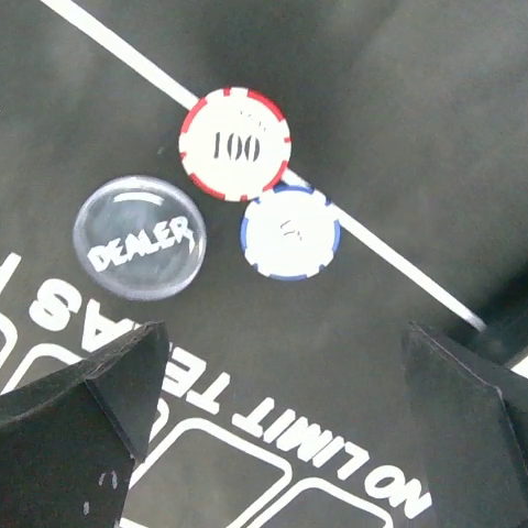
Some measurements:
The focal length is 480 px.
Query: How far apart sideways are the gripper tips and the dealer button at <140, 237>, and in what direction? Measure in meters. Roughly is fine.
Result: left: 0.06
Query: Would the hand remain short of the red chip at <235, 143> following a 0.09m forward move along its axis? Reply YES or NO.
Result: NO
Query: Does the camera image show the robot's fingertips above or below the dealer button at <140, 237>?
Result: below
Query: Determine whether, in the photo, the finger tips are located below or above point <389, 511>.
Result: above
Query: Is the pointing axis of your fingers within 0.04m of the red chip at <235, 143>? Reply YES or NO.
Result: YES
